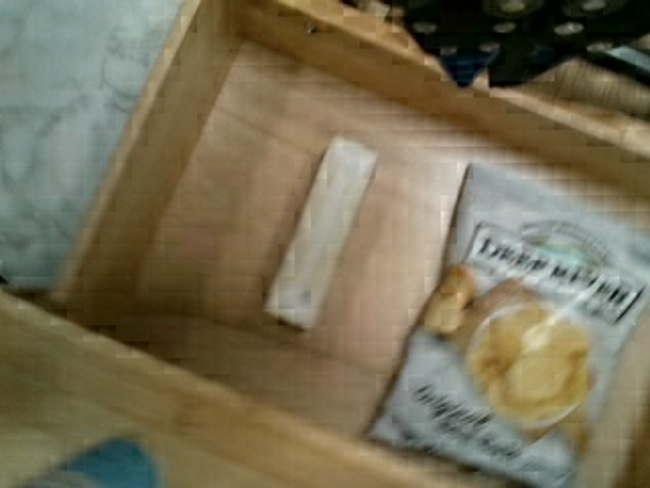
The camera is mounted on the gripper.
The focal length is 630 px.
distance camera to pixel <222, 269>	41.3 cm
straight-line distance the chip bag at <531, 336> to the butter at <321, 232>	13.7 cm
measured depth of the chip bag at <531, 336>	35.6 cm
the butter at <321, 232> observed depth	37.9 cm
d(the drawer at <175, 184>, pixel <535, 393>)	25.7 cm
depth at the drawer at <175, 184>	41.5 cm
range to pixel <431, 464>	37.9 cm
